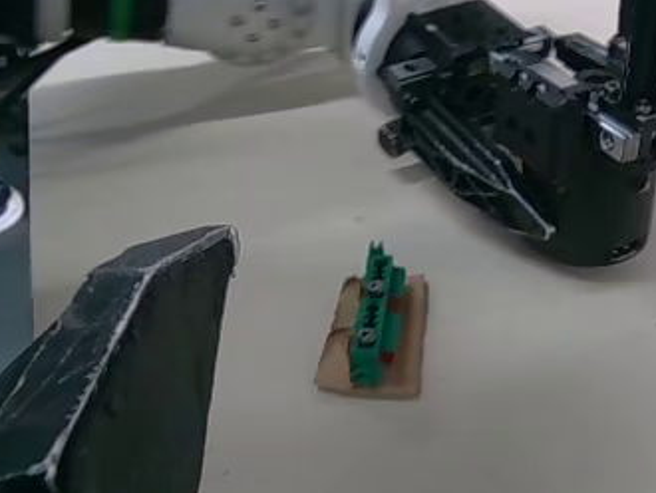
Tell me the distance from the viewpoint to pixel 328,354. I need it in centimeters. roughly 24.4 cm
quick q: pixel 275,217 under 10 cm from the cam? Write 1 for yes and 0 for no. 0
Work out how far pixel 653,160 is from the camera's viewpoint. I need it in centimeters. roughly 22.3 cm
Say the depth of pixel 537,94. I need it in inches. roughly 9.3 in
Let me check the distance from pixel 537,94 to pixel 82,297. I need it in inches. roughly 7.4 in
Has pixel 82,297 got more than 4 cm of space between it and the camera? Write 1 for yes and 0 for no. 1
